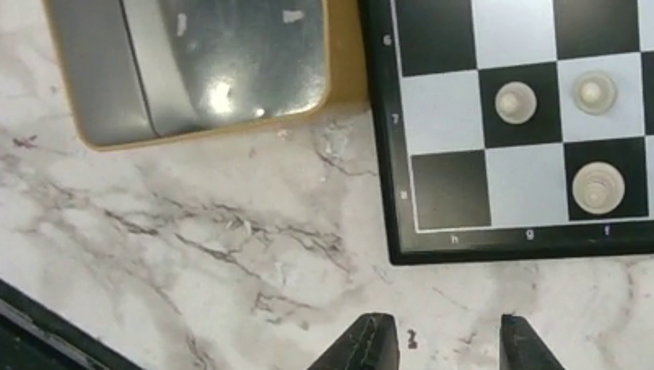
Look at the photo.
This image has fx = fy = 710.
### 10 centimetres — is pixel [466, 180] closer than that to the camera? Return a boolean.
false

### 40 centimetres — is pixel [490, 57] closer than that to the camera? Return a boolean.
true

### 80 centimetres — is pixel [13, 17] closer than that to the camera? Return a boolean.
true

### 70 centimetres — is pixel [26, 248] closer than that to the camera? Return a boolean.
true

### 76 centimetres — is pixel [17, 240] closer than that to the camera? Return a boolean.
true

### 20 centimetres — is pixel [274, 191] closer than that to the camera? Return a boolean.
false

